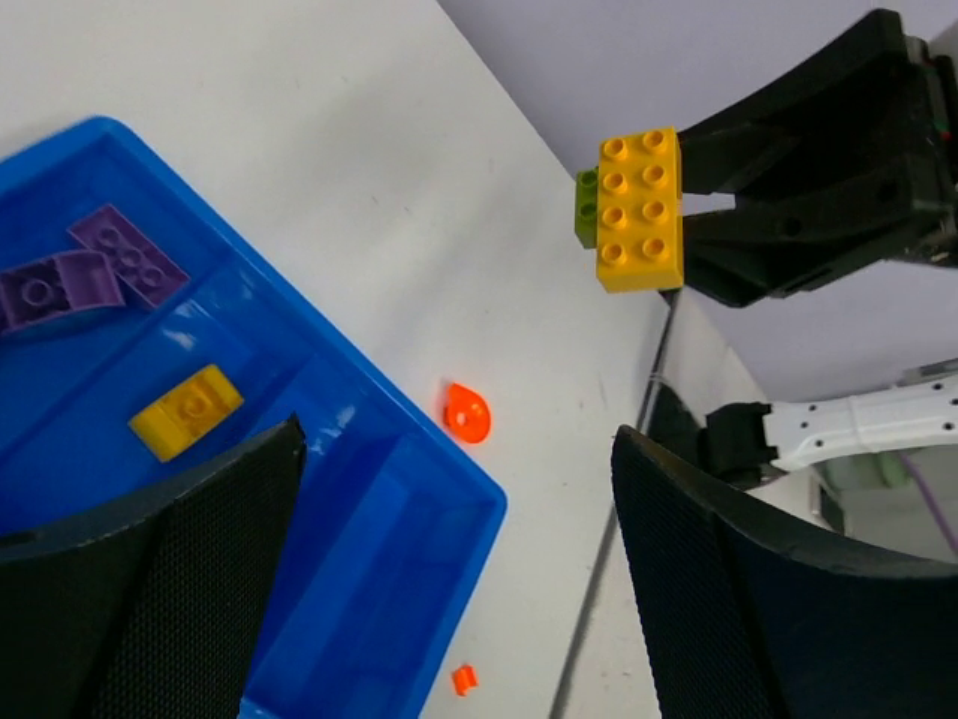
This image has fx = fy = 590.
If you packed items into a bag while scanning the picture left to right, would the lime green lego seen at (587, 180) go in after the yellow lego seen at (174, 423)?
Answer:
yes
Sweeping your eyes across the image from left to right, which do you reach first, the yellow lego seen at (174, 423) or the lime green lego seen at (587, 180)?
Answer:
the yellow lego
